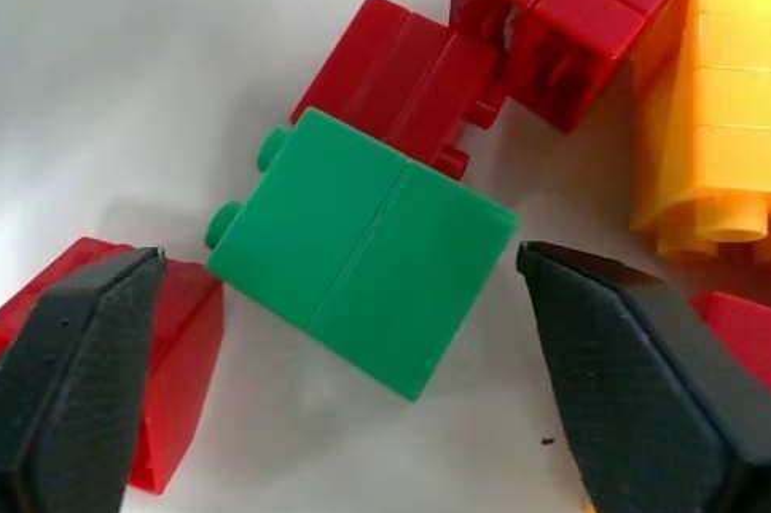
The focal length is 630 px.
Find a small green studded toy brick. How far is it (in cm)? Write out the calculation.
Pixel: (363, 246)
Endpoints: (259, 188), (467, 309)
Size in pixels = √((467 − 259)² + (309 − 188)²) = 241 px
Physical size ≈ 3.7 cm
Distance = focal length × physical size / size in pixels = 630 × 3.7 / 241 = 9.7 cm
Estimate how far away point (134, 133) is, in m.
0.136
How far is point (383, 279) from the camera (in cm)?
9.5
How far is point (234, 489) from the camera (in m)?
0.109
